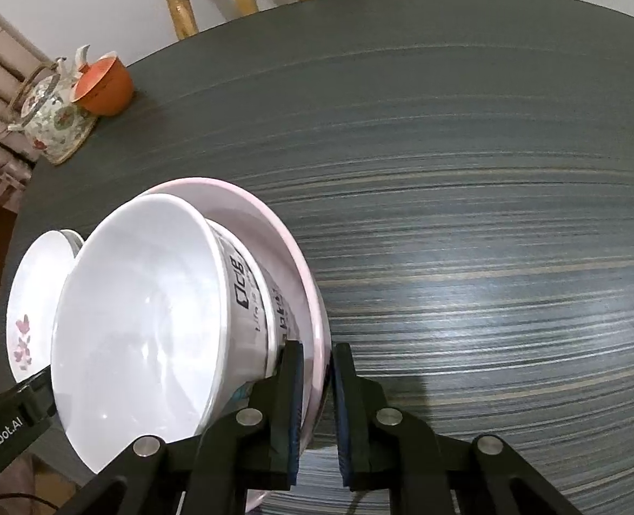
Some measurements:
**Question:** Point [471, 200] — depth? Tell me briefly.
**Answer:** Maybe 8.1 in.

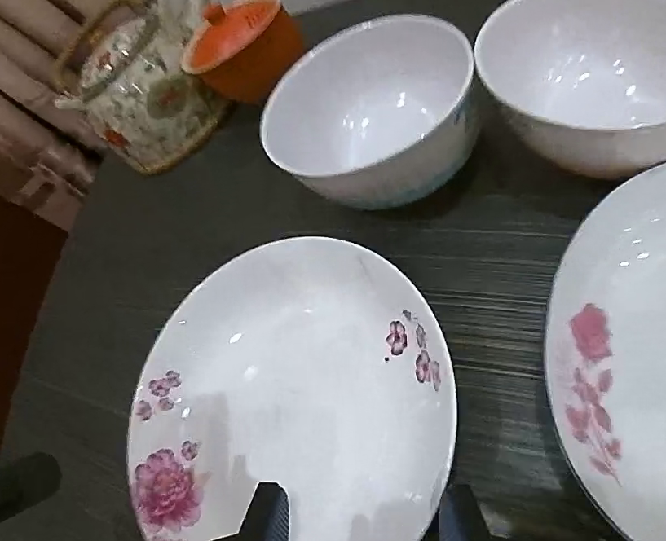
**Question:** Point [117, 428] — depth? Tell me briefly.
**Answer:** Maybe 12.2 in.

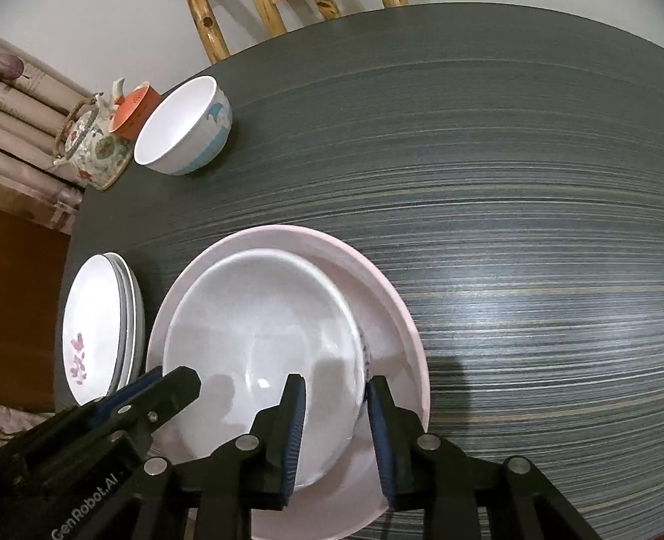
**Question:** Point [151, 518] — depth? Tell me briefly.
**Answer:** Maybe 1.6 in.

